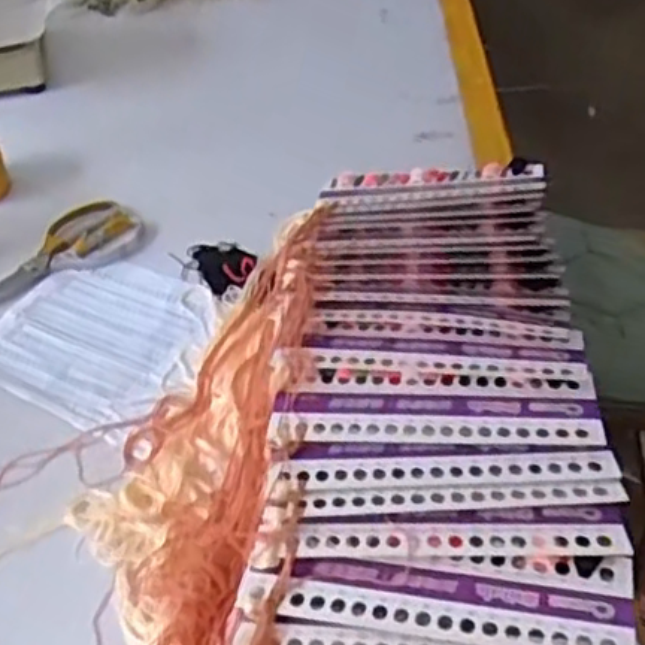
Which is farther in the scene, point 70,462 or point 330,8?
point 330,8

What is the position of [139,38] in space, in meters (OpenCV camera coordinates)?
(-0.285, -0.443, 1.383)

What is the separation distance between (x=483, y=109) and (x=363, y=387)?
57.6cm

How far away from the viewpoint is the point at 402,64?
1.348 meters

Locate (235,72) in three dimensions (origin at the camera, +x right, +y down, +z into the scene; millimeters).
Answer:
(-137, -392, 1400)

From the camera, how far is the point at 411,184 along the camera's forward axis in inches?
40.68

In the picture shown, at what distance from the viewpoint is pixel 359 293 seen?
2.597 feet

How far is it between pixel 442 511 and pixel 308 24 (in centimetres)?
102.1

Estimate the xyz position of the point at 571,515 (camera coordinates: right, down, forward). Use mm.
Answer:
(165, 129, 613)

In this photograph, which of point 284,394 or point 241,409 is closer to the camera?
point 284,394

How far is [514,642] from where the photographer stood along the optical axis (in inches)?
21.50

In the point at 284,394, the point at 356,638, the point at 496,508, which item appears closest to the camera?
the point at 356,638

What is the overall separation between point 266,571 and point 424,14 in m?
1.039

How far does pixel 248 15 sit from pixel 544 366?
0.947 metres

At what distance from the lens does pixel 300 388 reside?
71.8 centimetres

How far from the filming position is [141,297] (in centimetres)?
94.0

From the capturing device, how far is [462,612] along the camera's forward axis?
22.21 inches

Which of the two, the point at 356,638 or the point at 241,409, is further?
the point at 241,409

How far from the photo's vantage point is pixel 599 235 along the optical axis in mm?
1309

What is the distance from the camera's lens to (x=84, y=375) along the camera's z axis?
33.82 inches

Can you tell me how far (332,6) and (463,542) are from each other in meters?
1.076

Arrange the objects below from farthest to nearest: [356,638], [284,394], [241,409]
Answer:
1. [241,409]
2. [284,394]
3. [356,638]

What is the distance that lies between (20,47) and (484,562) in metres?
0.984
